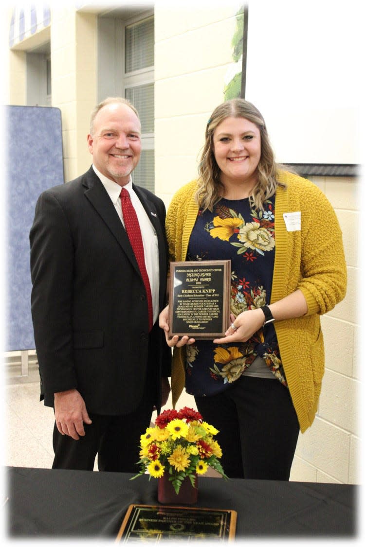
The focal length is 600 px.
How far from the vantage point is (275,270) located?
1903 millimetres

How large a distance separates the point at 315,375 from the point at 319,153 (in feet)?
3.00

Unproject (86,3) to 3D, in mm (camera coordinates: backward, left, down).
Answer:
(-4711, 751, -2115)

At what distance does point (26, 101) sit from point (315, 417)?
19.4ft

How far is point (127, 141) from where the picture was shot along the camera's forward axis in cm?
207

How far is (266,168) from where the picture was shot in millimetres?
2018

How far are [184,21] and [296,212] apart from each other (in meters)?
1.88

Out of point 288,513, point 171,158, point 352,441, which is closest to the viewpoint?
point 288,513

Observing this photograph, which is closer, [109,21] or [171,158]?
[171,158]

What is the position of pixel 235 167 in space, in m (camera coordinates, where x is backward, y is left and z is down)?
(-1.96, -0.17, -0.34)

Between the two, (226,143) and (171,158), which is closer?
(226,143)

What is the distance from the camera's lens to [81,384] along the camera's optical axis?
6.52 feet

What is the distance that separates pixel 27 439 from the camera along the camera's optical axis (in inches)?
145

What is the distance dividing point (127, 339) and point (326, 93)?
48.1 inches

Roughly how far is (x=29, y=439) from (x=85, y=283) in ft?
6.89

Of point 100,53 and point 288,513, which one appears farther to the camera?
point 100,53

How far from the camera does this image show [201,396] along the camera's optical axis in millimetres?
2006

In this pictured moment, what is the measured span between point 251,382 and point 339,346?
2.10 ft

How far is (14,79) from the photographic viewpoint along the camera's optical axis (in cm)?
712

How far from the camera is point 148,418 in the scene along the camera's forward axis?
2.14 m

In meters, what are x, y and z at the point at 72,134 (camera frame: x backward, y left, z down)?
(-5.14, 0.94, -1.19)

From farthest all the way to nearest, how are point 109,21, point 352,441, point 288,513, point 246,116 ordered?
point 109,21, point 352,441, point 246,116, point 288,513

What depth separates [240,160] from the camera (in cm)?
196
